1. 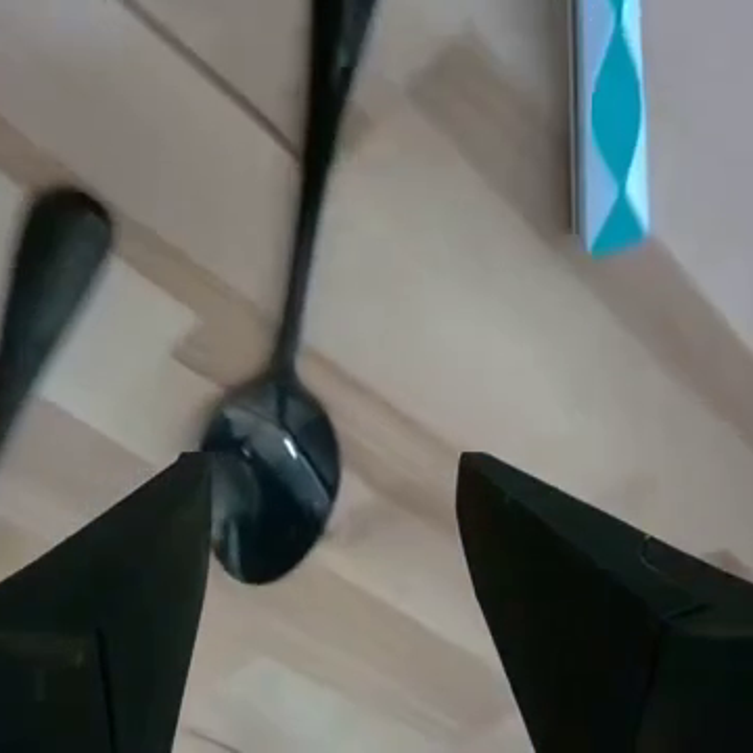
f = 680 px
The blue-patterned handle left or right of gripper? right
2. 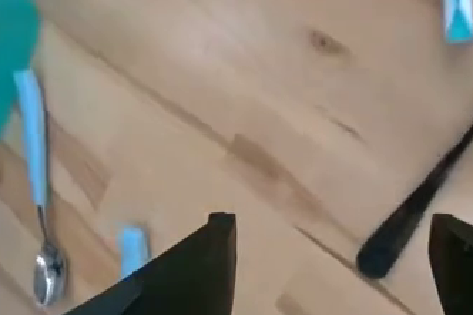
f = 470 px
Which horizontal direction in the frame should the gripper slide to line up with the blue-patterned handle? left
